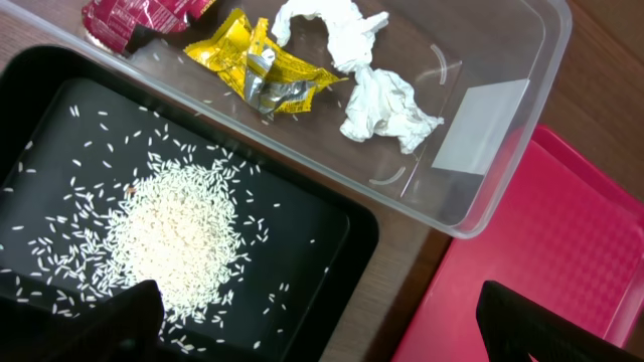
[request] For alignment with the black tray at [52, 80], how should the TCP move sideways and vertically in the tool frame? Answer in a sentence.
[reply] Shift it 184 mm left and 37 mm up.
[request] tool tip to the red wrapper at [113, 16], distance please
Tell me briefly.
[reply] Looks like 232 mm.
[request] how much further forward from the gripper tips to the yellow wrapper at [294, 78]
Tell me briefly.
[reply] Estimated 185 mm.
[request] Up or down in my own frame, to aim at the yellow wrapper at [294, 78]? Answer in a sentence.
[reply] It's up.
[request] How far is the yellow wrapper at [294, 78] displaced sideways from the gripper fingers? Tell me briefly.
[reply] Roughly 21 mm left for the yellow wrapper at [294, 78].
